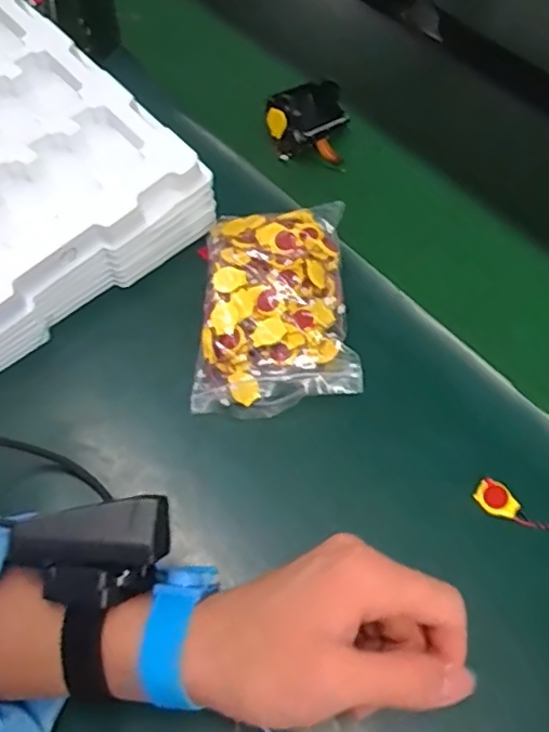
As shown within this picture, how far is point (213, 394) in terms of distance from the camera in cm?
41.9

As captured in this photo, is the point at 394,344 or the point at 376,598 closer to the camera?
the point at 376,598

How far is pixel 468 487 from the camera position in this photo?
40.2cm

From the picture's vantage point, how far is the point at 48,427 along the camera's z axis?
16.33 inches

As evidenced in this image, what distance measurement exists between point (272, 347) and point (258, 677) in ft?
0.681

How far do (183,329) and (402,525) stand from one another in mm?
193

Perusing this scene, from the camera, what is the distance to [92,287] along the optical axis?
457 mm

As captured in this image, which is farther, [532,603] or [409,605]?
[532,603]

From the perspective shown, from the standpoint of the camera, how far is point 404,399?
0.423 metres

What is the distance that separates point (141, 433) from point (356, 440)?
0.460ft

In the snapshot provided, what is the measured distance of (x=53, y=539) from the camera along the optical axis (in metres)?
0.298

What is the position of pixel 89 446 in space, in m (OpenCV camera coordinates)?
(-0.119, 0.051, 0.412)

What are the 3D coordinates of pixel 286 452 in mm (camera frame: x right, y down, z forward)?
(8, 56, 419)

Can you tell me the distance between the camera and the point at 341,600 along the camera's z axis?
273 mm

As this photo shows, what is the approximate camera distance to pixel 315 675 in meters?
0.265

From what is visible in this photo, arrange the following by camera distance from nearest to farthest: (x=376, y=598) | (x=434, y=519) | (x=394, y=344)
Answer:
1. (x=376, y=598)
2. (x=434, y=519)
3. (x=394, y=344)

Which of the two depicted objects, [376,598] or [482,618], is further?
[482,618]

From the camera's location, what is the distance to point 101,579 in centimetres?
29.0

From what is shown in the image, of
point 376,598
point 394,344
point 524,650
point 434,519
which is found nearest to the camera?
point 376,598

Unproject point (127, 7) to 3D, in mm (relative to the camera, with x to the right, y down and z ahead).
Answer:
(-150, -366, 620)

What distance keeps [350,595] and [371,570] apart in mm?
14

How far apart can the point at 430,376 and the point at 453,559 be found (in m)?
0.115

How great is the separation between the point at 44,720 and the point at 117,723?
0.139 feet
